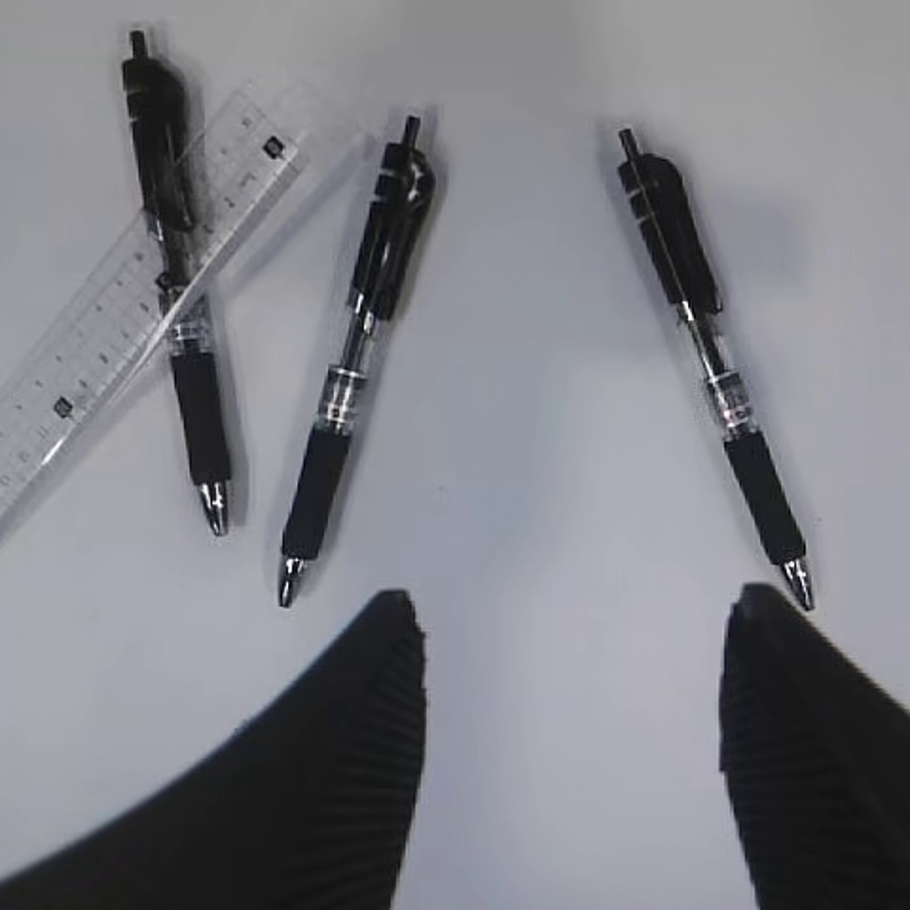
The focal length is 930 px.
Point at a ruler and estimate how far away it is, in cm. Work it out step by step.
Position in the image: (243, 160)
Edge pixels: (78, 292), (153, 352)
Span in pixels = √((153 - 78)² + (352 - 292)²) = 96 px
Real span ≈ 2.9 cm
Depth = focal length · real span / span in pixels = 930 · 2.9 / 96 = 28.1 cm
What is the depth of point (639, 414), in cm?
27.5
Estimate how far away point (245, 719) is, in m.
0.287
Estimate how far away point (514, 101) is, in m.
0.271
